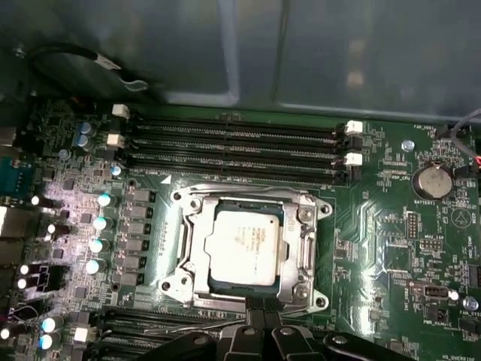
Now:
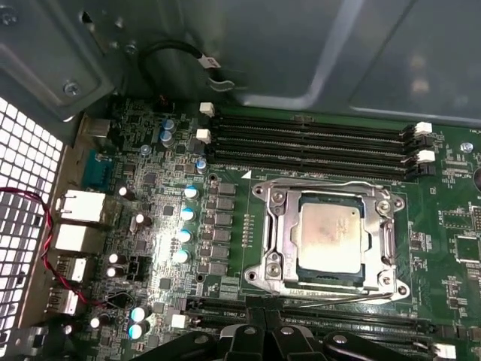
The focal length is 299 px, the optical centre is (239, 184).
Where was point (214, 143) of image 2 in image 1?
[129, 148]
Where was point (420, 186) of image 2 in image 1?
[352, 190]
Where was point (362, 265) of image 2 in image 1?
[277, 276]
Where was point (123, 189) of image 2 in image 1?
[35, 199]
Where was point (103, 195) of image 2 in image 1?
[4, 210]
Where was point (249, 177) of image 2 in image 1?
[168, 182]
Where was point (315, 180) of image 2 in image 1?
[237, 184]
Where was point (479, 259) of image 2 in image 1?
[407, 268]
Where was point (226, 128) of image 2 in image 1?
[146, 130]
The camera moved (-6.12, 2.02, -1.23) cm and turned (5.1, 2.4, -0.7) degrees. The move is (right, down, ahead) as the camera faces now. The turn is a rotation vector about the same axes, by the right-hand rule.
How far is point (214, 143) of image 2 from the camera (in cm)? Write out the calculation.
Same point in image 1: (129, 148)
Lens distortion: small
Without the rotation = (129, 148) rotated by (-5.1, -2.4, 0.7) degrees = (116, 173)
Disparity in x = 116 - 214 = -98 px
Pixels from centre = 116 - 239 = -123 px
Depth = (focal length * move right - pixels from centre * move ahead) / disparity = (299 * (-6.12) - (-123) * (-1.23)) / (-98) = (-1829.88 - 151.29) / (-98) = -1981.17 / (-98) = 20.2 cm
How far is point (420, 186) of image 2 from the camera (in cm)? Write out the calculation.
Same point in image 1: (352, 190)
Lens distortion: small
Without the rotation = (352, 190) rotated by (-5.1, -2.4, 0.7) degrees = (338, 218)
Disparity in x = 338 - 420 = -82 px
Pixels from centre = 338 - 239 = 99 px
Depth = (focal length * move right - pixels from centre * move ahead) / disparity = (299 * (-6.12) - 99 * (-1.23)) / (-82) = (-1829.88 - (-121.77)) / (-82) = -1708.11 / (-82) = 20.8 cm
